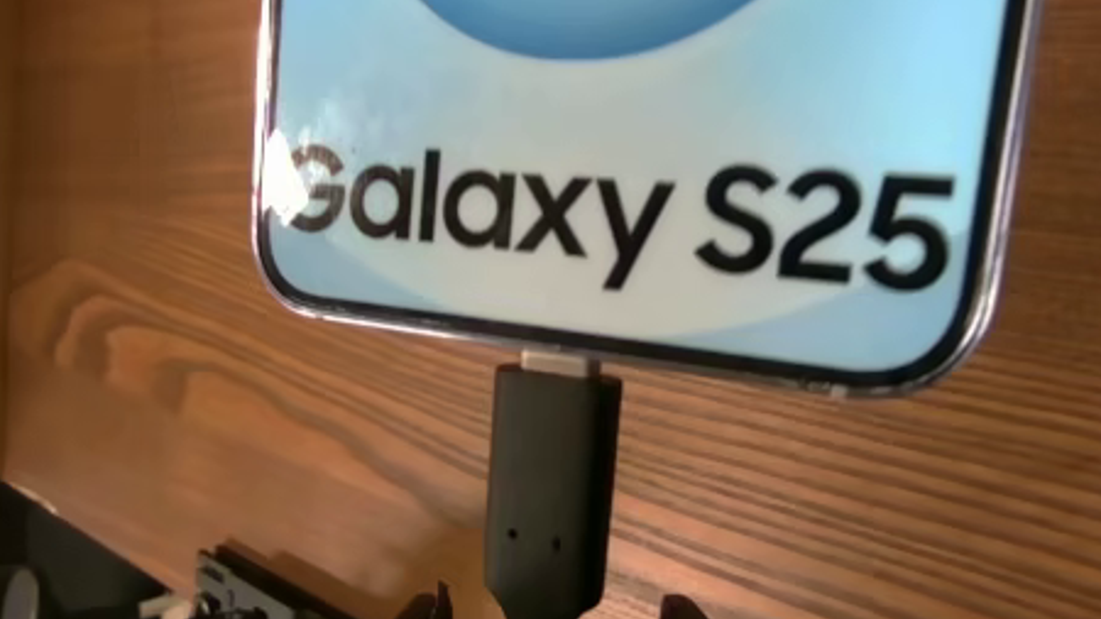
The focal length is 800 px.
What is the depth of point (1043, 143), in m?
0.276
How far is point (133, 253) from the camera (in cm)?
64.4
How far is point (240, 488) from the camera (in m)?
0.563
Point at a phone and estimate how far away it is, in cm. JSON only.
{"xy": [639, 121], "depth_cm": 6.8}
